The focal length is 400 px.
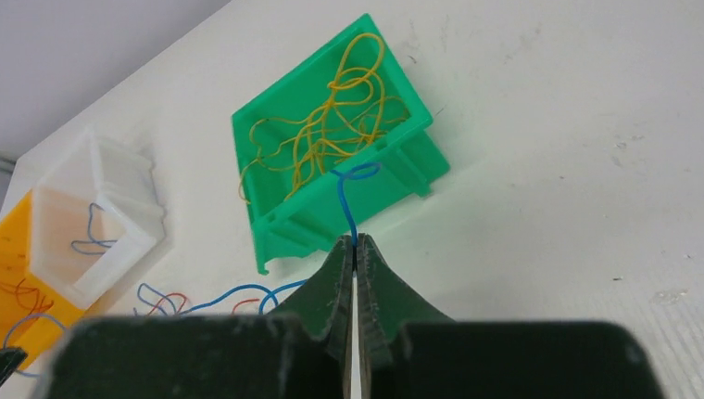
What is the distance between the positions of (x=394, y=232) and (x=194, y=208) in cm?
25.3

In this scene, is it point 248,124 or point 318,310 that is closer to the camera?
point 318,310

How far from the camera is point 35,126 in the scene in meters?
0.76

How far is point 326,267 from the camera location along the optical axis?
109mm

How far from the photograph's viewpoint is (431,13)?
0.37 metres

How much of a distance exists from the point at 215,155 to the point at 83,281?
193 mm

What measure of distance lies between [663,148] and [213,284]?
374 mm

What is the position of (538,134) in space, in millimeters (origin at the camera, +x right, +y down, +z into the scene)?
(131, -46, 277)

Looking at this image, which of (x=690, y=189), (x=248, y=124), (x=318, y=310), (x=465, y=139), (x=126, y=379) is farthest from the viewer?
(x=248, y=124)

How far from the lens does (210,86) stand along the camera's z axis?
0.53m

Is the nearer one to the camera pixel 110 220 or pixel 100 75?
pixel 110 220

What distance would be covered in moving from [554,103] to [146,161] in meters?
0.47

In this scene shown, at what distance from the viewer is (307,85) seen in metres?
0.32

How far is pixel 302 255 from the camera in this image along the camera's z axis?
330mm

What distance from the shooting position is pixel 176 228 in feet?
1.48

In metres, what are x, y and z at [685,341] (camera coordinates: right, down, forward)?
(0.169, 0.072, 0.198)

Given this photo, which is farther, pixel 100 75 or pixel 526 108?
pixel 100 75

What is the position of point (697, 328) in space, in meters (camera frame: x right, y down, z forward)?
(0.175, 0.065, 0.198)

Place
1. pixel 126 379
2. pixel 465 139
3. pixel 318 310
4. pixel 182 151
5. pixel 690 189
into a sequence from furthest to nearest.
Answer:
pixel 182 151 > pixel 465 139 > pixel 690 189 > pixel 318 310 > pixel 126 379

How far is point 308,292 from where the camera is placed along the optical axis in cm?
9.1

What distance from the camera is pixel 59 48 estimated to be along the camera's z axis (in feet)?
2.08

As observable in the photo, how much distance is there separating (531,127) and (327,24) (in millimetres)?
271

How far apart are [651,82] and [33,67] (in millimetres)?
834
